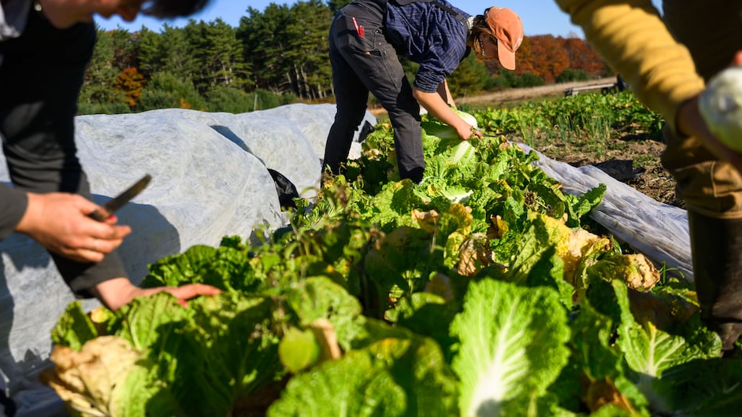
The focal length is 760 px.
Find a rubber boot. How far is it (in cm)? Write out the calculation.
Location: (732, 271)
Edge pixels: (729, 350), (732, 218)
Apparent span = sqrt((732 - 729)^2 + (350 - 218)^2) = 132 px
Physical span ≈ 21.1 cm
Depth = focal length * physical span / apparent span = 760 * 21.1 / 132 = 121.5 cm
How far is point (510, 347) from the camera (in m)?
1.018
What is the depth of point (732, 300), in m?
1.237
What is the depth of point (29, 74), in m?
1.224
